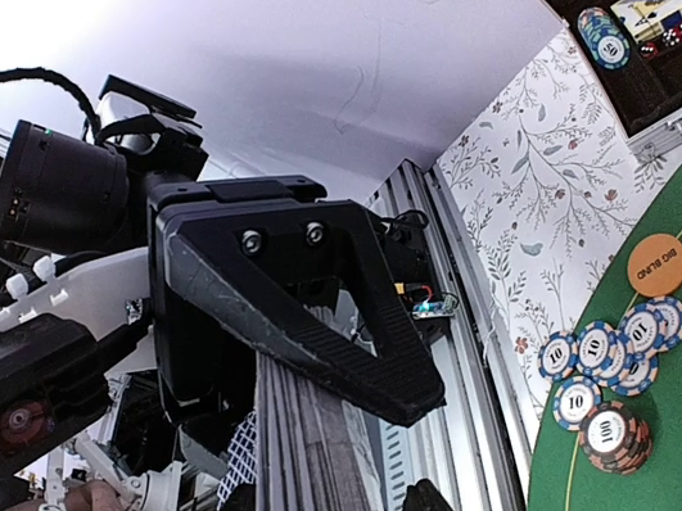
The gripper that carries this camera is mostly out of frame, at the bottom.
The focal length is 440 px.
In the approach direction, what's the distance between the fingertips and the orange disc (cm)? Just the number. 16.5
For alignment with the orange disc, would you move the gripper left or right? right
